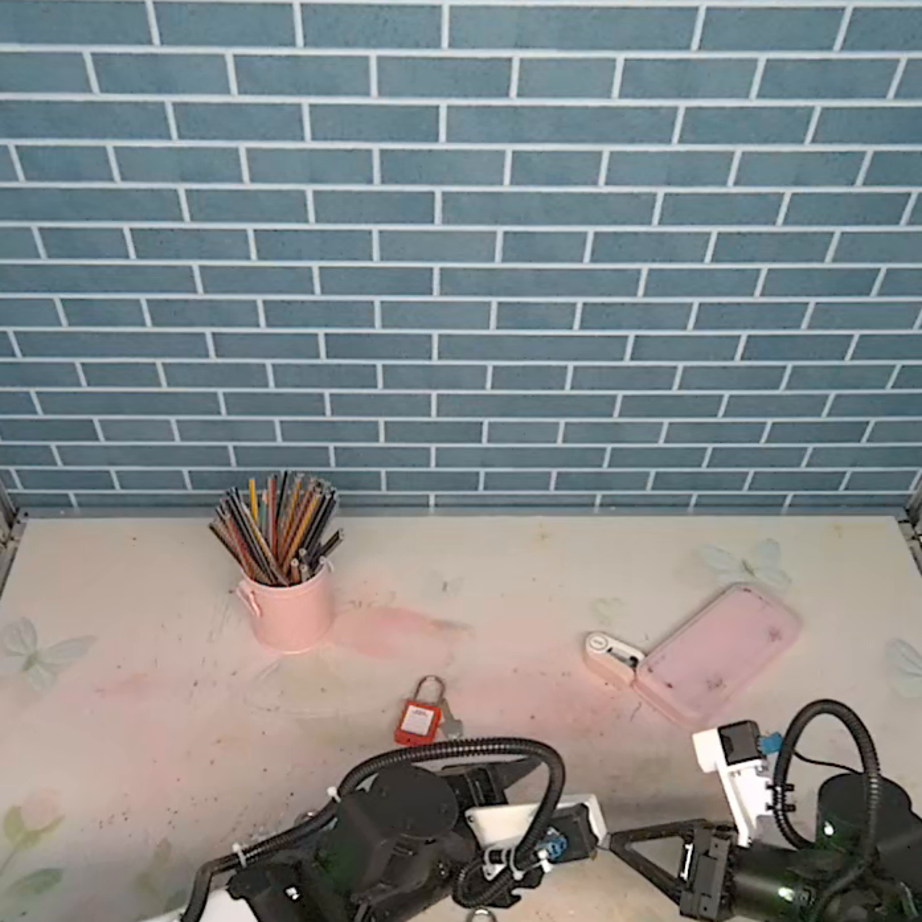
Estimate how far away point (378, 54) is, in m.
0.847
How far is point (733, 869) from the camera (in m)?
0.708
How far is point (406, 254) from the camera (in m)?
0.997
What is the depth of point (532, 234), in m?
0.979
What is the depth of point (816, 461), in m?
1.219
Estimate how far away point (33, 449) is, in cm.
119.4
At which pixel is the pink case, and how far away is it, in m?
(738, 631), 1.102 m
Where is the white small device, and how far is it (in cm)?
(597, 643), 108.0 cm
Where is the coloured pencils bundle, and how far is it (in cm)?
(281, 528), 105.4 cm
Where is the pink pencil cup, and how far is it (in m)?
(289, 618), 1.043 m
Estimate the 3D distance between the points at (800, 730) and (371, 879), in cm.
32.9
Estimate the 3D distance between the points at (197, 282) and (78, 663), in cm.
43.7
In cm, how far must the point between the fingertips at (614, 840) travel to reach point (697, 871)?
7.6
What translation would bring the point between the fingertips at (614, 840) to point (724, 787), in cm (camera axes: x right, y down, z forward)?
7.1, -5.3, -5.5
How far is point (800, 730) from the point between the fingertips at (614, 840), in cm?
17.5
